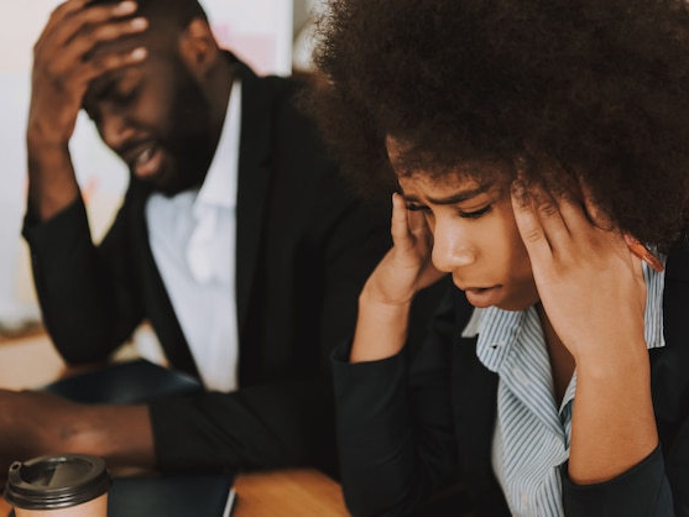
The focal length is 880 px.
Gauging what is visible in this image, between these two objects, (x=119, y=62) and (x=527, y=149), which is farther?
(x=119, y=62)

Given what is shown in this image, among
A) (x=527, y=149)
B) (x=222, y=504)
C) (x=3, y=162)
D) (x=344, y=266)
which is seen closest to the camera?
(x=527, y=149)

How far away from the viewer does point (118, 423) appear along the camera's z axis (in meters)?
1.11

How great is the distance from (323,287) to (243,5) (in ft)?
4.59

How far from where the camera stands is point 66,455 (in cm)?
85

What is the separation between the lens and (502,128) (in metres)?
0.77

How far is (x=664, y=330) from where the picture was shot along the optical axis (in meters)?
0.89

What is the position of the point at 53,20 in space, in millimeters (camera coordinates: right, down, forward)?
(-477, -391, 1439)

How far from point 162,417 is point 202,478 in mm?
135

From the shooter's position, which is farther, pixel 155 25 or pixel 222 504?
pixel 155 25

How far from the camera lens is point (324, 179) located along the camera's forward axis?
1461 mm

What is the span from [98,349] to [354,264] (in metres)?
0.52

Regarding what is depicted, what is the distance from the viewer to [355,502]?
1045 mm

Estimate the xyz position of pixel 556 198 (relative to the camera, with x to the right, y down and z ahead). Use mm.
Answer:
(196, -55, 810)

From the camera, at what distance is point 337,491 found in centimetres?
109

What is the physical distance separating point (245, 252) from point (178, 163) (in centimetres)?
23

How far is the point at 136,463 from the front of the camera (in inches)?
43.4

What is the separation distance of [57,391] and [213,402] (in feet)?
1.04

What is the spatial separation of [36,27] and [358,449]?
174cm

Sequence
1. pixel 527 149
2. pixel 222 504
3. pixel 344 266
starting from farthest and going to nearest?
pixel 344 266
pixel 222 504
pixel 527 149

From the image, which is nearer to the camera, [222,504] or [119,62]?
[222,504]

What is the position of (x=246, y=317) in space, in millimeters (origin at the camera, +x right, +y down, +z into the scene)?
(-164, 99, 1473)

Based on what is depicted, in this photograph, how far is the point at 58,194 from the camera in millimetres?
1509
